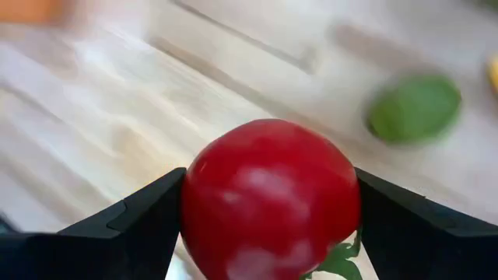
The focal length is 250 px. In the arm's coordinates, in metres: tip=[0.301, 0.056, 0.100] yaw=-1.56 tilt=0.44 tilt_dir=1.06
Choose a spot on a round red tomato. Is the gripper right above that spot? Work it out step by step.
Round red tomato: pixel (268, 198)
Going straight down, the gripper lands at: (271, 180)
Gap right in the picture ≈ 0.010 m
Gap up in the picture ≈ 0.006 m (as if seen from straight overhead; perspective puts the point's pixel below the landing spot)
Picture right, in the arm's axes = (cos(yaw), sin(yaw)) = (cos(-1.56), sin(-1.56)) = (0.011, -1.000)
Picture up, in the arm's axes = (-sin(yaw), cos(yaw)) = (1.000, 0.011)
Move = gap right * picture right + gap up * picture up = 0.010 * (0.011, -1.000) + 0.006 * (1.000, 0.011) = (0.006, -0.010) m
Target = tip + move = (0.301, 0.056) + (0.006, -0.010) = (0.307, 0.046) m
Length of the move = sqrt(0.006^2 + (-0.010)^2) = 0.012 m
Lined up (within 0.02 m)? 0.012 < 0.02, so yes
